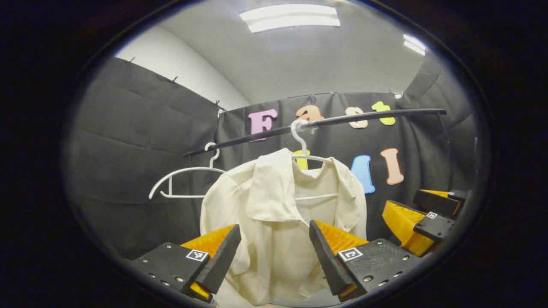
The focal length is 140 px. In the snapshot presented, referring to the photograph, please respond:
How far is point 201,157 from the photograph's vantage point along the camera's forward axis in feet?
3.490

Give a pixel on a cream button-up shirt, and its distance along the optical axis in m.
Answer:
[274, 205], 0.227 m

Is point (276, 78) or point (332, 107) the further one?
point (276, 78)

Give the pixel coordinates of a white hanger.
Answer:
(304, 155)

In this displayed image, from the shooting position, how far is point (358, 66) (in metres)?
1.512

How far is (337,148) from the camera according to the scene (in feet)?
2.938

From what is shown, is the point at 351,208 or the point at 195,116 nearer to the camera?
the point at 351,208

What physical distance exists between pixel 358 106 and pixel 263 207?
46.39 inches

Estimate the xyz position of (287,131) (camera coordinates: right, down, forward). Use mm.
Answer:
(34, -74, 347)

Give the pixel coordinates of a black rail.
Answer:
(325,123)

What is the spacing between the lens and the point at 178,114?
920 mm

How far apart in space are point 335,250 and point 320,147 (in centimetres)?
94.2

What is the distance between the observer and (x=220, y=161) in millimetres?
1150

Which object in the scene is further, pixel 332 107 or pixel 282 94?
pixel 282 94

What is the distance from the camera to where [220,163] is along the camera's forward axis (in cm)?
114.3

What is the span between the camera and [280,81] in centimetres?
230.4

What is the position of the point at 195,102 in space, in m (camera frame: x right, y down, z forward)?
(-0.801, -0.633, 1.142)

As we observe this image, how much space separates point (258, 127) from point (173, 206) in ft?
3.456

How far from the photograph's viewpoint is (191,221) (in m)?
0.771

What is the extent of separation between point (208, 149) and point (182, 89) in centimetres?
109.6
